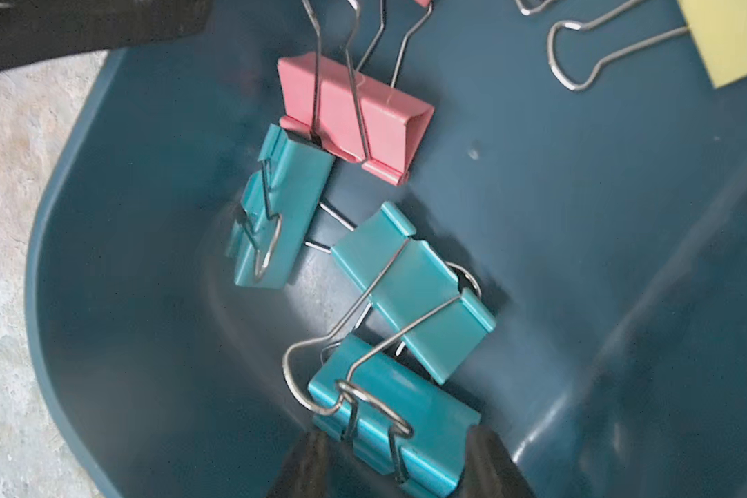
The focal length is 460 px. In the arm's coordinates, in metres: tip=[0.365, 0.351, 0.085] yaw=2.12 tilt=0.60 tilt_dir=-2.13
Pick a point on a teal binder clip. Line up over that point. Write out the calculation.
Teal binder clip: pixel (412, 420)
Spot straight below the gripper: (445, 374)
Offset right in the picture: about -0.010 m
Offset up in the picture: about -0.013 m
Picture right, in the arm's axes = (cos(yaw), sin(yaw)) = (cos(2.12), sin(2.12)) = (-0.522, 0.853)
Picture up, in the arm's axes = (-sin(yaw), cos(yaw)) = (-0.853, -0.522)
Move = offset right * picture right + offset up * picture up = -0.010 * (-0.522, 0.853) + (-0.013) * (-0.853, -0.522) = (0.016, -0.002) m
Goal = tip + move = (0.365, 0.351) + (0.016, -0.002) = (0.381, 0.349) m
Length of the move = sqrt(0.016^2 + (-0.002)^2) = 0.016 m
Lined up before the move (within 0.02 m)? 0.016 < 0.02, so yes
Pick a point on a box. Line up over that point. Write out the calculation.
Box: pixel (648, 249)
Spot straight below the gripper: (445, 374)
Offset right in the picture: about 0.058 m
Offset up in the picture: about 0.037 m
Picture right, in the arm's axes = (cos(yaw), sin(yaw)) = (cos(2.12), sin(2.12)) = (-0.522, 0.853)
Picture up, in the arm's axes = (-sin(yaw), cos(yaw)) = (-0.853, -0.522)
Move = offset right * picture right + offset up * picture up = 0.058 * (-0.522, 0.853) + 0.037 * (-0.853, -0.522) = (-0.062, 0.030) m
Goal = tip + move = (0.365, 0.351) + (-0.062, 0.030) = (0.303, 0.381) m
Length of the move = sqrt((-0.062)^2 + 0.030^2) = 0.069 m
Lined up before the move (within 0.02 m)? 0.069 >= 0.02, so no
